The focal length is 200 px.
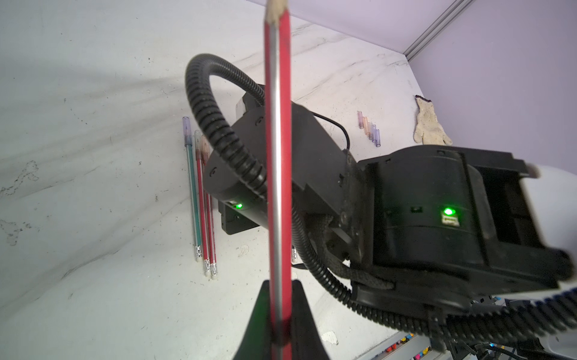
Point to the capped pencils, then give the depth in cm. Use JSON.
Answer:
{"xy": [202, 203], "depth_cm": 28.8}

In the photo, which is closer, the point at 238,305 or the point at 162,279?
the point at 162,279

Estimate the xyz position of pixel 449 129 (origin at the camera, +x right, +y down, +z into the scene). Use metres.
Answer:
(0.560, -0.152, 0.682)

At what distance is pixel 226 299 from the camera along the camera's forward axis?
0.865 ft

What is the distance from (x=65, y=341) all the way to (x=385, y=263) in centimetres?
30.3

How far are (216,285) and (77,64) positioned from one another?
0.351 m

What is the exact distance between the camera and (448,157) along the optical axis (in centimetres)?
11.7

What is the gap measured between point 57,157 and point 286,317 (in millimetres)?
333

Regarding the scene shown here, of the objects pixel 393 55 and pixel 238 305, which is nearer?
pixel 238 305

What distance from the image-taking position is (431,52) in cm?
72.9

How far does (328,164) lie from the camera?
0.358 ft

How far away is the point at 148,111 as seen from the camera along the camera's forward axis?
30.6 cm

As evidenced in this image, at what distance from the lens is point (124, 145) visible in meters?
0.277

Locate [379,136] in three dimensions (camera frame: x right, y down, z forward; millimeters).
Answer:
(247, -98, 520)

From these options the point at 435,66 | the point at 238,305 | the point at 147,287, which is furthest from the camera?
the point at 435,66

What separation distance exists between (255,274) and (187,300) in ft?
0.289

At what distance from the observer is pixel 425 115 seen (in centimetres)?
65.1

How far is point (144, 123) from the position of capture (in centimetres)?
29.7
